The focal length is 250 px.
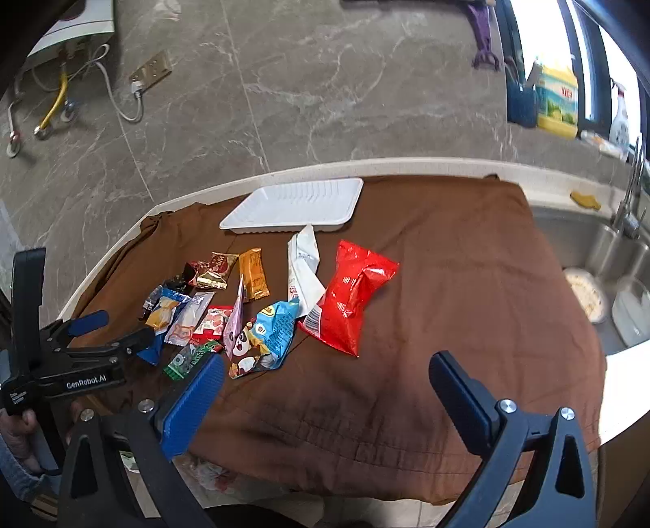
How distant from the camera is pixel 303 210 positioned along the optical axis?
20.15 inches

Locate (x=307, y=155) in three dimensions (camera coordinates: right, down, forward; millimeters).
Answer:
(-45, -301, 543)

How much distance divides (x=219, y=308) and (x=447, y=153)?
565 mm

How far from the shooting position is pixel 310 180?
576 millimetres

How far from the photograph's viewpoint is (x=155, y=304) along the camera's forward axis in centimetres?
33.5

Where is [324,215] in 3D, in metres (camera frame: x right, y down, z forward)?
(-0.004, -0.127, 0.479)

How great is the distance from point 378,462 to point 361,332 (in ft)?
0.47

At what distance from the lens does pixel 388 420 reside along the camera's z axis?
0.19m

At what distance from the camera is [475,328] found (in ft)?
0.79

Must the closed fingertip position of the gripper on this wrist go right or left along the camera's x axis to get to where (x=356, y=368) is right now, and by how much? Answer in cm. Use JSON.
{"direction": "right", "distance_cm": 2.9}

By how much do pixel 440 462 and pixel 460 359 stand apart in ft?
0.35

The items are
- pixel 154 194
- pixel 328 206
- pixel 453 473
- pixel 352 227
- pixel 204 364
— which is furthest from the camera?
pixel 154 194

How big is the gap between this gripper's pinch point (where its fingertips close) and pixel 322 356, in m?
0.14

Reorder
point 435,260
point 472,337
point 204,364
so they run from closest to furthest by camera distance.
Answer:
point 204,364, point 472,337, point 435,260

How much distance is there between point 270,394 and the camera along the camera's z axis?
0.23 m

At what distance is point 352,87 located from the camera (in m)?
0.41

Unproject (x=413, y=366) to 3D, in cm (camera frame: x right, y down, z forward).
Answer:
(8.6, 8.6, 22.6)

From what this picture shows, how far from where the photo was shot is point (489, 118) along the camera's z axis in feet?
1.25

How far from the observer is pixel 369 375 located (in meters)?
0.23

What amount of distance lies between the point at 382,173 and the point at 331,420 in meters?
0.52

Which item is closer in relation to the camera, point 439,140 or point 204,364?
point 204,364

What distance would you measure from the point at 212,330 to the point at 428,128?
1.864ft

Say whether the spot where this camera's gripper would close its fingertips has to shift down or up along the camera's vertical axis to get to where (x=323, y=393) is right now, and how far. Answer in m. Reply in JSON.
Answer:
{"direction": "down", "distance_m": 0.074}

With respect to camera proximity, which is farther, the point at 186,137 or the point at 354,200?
the point at 186,137

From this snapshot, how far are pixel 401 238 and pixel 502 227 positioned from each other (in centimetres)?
19.7

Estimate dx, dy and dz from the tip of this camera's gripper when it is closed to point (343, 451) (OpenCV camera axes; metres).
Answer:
(0.014, 0.112, 0.049)

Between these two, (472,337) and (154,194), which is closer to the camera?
(472,337)
